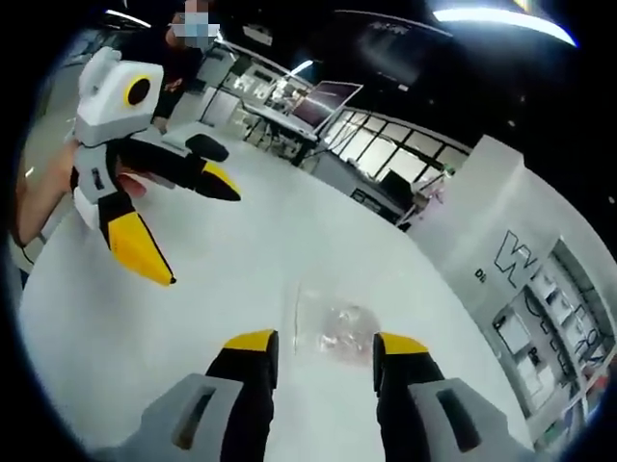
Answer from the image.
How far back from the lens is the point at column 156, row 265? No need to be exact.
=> Approx. 3 inches.
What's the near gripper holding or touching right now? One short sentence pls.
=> It isn't holding anything; its jaws are open.
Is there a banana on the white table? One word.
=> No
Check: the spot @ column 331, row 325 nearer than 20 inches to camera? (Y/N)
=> Y.
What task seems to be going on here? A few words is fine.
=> Probably picking up a clear plastic-looking item
